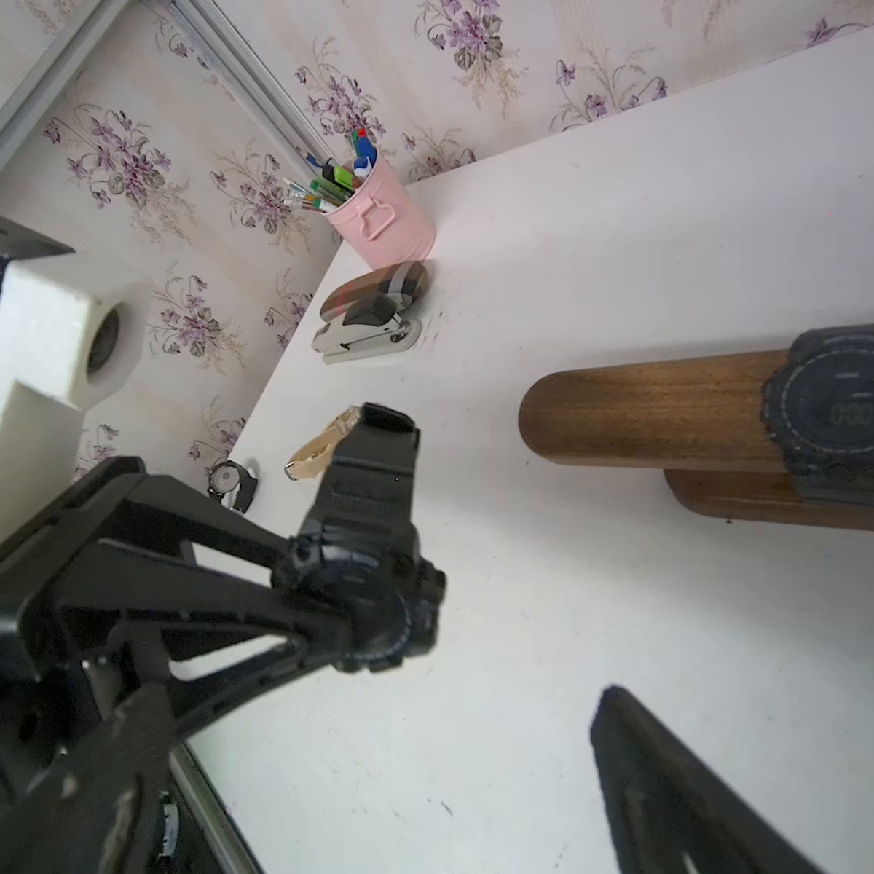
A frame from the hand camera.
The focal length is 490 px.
Am I, at my fingertips, closer than 20 inches to the black digital watch at <856, 402>? Yes or no?
yes
Am I, at my fingertips, closer than 13 inches to the dark brown wooden stand at <667, 414>? Yes or no?
yes
